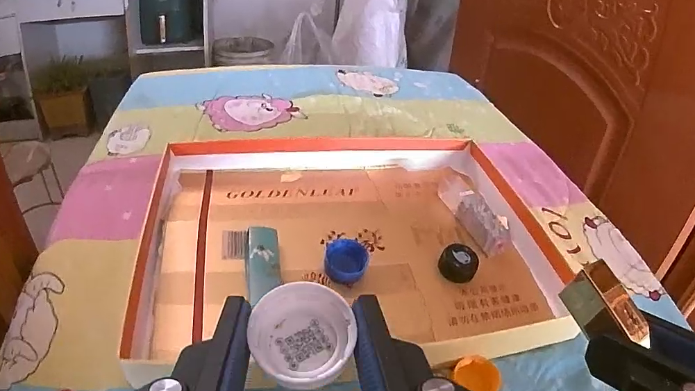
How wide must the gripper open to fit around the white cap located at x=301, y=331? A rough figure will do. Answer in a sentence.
The estimated width of the white cap located at x=301, y=331 is 0.03 metres.

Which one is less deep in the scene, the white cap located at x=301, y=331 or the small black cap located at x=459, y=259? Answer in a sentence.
Checking the white cap located at x=301, y=331 against the small black cap located at x=459, y=259, the one with less depth is the white cap.

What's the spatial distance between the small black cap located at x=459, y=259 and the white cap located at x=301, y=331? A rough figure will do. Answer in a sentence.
The straight-line distance between the small black cap located at x=459, y=259 and the white cap located at x=301, y=331 is 0.21 metres.

